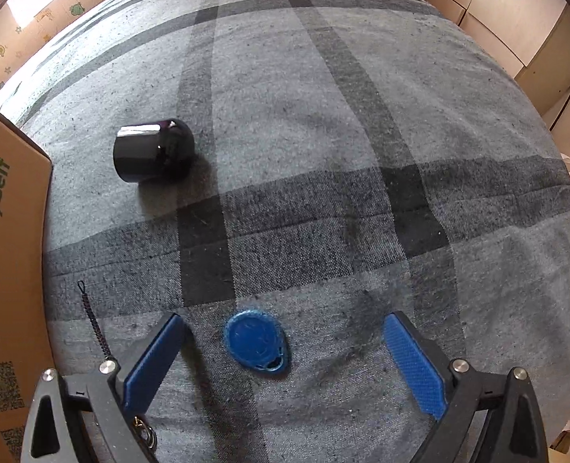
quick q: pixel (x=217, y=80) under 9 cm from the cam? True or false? False.
